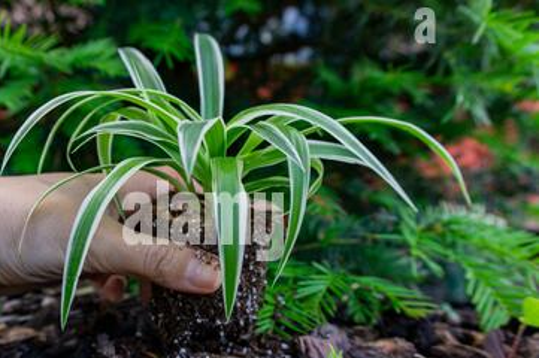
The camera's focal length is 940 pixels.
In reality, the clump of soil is 7.8 centimeters wide.
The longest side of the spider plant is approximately 23.4 centimeters.
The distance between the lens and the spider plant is 49.4 centimeters.
